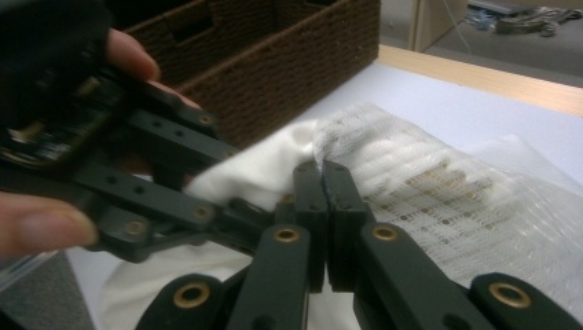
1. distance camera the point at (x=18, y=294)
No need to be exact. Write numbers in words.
one hundred thirteen centimetres
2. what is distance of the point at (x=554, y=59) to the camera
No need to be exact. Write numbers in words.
one hundred forty-two centimetres
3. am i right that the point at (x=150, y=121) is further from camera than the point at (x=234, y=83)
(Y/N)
N
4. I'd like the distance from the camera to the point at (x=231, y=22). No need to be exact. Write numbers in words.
fifty-five centimetres
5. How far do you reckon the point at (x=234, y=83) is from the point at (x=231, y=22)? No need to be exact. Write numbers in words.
twenty-nine centimetres
